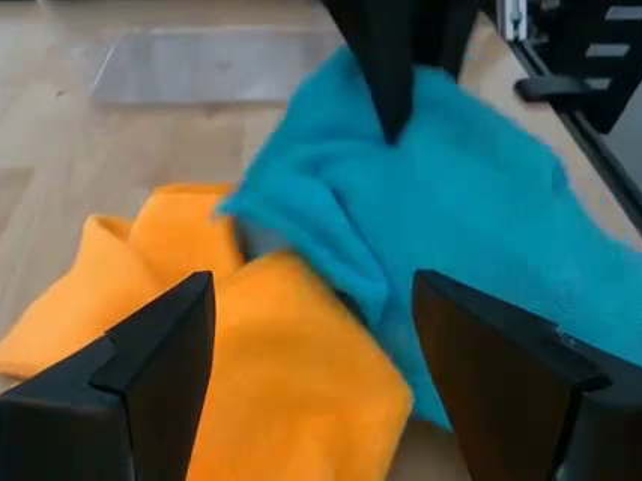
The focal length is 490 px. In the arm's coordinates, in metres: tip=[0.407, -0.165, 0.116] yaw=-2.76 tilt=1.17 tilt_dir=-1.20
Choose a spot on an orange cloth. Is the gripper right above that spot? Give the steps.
Orange cloth: at (308, 393)
Going straight down, the gripper lands at: (292, 455)
Gap right in the image ≈ 0.006 m
Gap up in the image ≈ 0.020 m
Image right, in the arm's axes = (cos(yaw), sin(yaw)) = (cos(-2.76), sin(-2.76)) = (-0.928, -0.372)
Image up, in the arm's axes = (-sin(yaw), cos(yaw)) = (0.372, -0.928)
Move = gap right × image right + gap up × image up = 0.006 × (-0.928, -0.372) + 0.020 × (0.372, -0.928) = (0.002, -0.021) m
Target = tip + move = (0.407, -0.165) + (0.002, -0.021) = (0.409, -0.186) m
Distance to move = √(0.002² + (-0.021)²) = 0.021 m
Lined up (within 0.02 m)? 0.021 ≥ 0.02, so no
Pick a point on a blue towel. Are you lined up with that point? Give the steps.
Blue towel: at (451, 203)
Going straight down, the gripper lands at: (292, 455)
Gap right in the image ≈ 0.056 m
Gap up in the image ≈ 0.064 m
Image right, in the arm's axes = (cos(yaw), sin(yaw)) = (cos(-2.76), sin(-2.76)) = (-0.928, -0.372)
Image up, in the arm's axes = (-sin(yaw), cos(yaw)) = (0.372, -0.928)
Move = gap right × image right + gap up × image up = 0.056 × (-0.928, -0.372) + 0.064 × (0.372, -0.928) = (-0.028, -0.080) m
Target = tip + move = (0.407, -0.165) + (-0.028, -0.080) = (0.379, -0.245) m
Distance to move = √((-0.028)² + (-0.080)²) = 0.085 m
Lined up (within 0.02 m)? 0.085 ≥ 0.02, so no
